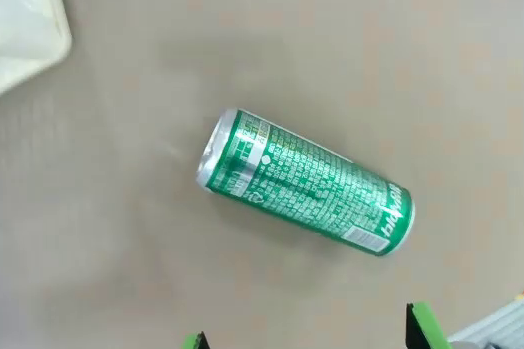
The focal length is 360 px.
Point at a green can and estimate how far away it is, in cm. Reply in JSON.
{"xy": [308, 182], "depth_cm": 20.2}
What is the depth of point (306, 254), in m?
0.272
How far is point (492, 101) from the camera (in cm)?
26.1
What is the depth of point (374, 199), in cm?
21.2
